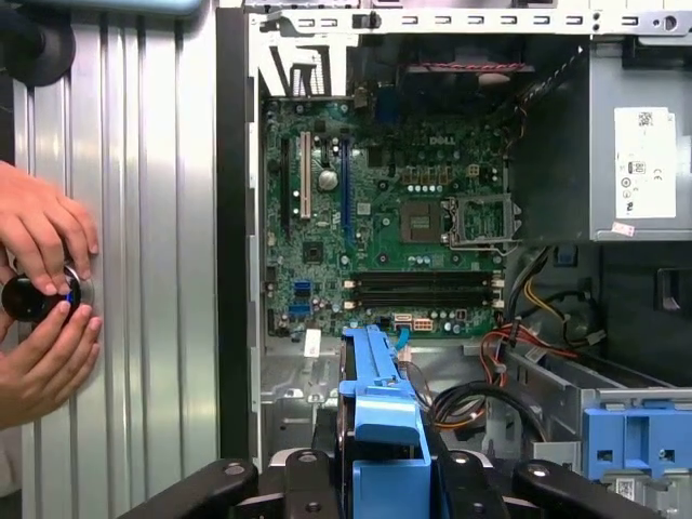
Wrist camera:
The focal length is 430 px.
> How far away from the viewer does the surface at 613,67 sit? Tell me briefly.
11.7 inches from the camera.
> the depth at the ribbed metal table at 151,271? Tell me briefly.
Depth: 18.1 inches.
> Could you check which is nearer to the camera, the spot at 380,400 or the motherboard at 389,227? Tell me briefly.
The spot at 380,400, I think.
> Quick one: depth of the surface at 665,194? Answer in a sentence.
It's roughly 11.7 inches from the lens.
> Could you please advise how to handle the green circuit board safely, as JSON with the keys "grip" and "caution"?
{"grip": "hold it by its edges", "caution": "ground yourself first and avoid touching the components"}
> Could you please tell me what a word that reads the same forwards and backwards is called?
A palindrome
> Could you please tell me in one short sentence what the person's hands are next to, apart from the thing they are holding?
The hands are next to the computer case, over the ribbed metal surface.
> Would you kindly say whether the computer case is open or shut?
It is open.
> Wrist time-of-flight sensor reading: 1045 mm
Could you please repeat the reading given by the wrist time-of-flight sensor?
1045 mm
